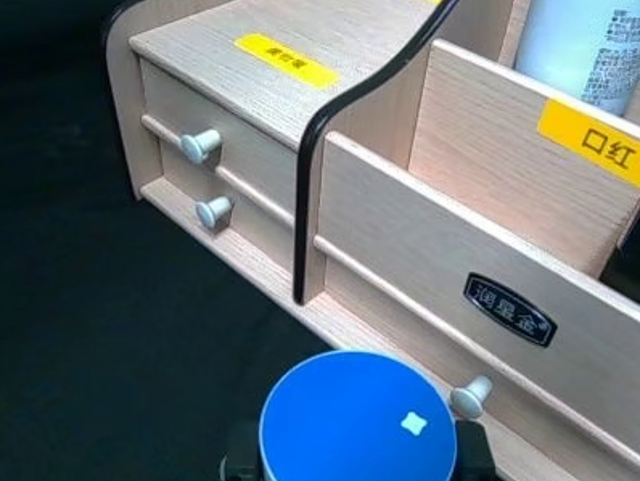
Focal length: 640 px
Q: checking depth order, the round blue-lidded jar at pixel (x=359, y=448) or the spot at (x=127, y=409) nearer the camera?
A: The round blue-lidded jar at pixel (x=359, y=448).
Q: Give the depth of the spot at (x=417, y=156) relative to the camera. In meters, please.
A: Around 0.262 meters.
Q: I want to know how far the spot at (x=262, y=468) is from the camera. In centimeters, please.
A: Around 14.8 centimeters.
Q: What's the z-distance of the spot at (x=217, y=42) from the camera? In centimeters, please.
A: Around 26.6 centimeters.
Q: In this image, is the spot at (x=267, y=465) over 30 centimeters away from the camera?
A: No.
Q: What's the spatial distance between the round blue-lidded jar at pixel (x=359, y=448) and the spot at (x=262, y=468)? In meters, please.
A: Around 0.023 meters.
